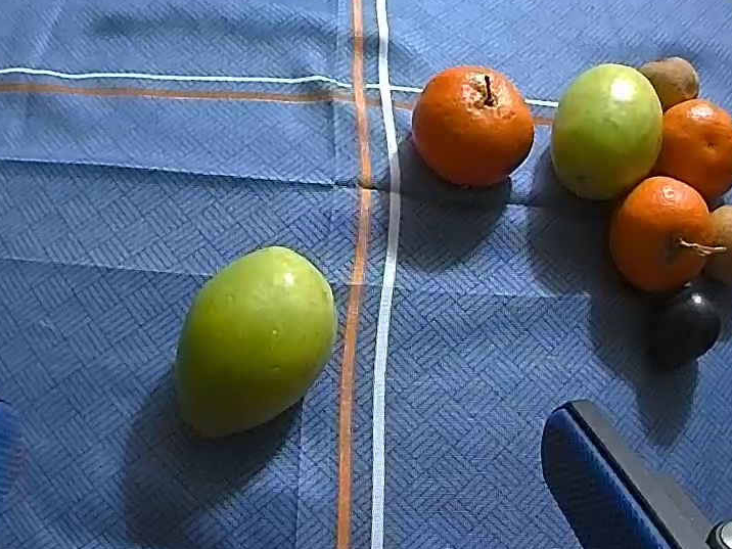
wondering how long the oval green mango-like fruit is
A rough figure will do. -> ~56mm.
